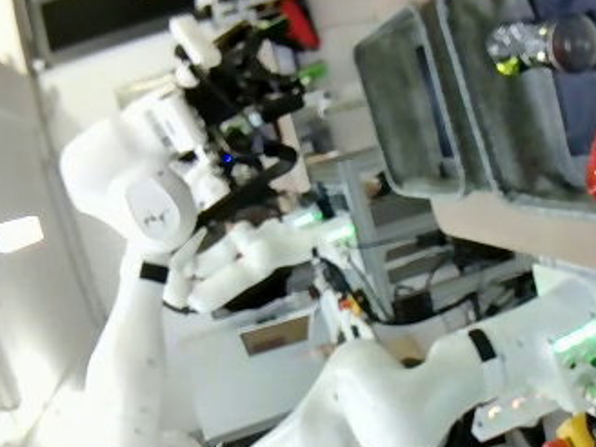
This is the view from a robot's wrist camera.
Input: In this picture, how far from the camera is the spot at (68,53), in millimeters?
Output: 5837 millimeters.
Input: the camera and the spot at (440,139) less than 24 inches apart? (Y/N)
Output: N.
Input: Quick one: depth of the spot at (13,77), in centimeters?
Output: 507.0 centimeters.
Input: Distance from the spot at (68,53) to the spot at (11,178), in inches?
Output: 73.6 inches.
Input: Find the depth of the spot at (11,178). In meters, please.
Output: 4.450 meters.
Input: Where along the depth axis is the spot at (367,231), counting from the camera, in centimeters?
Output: 235.7 centimeters.
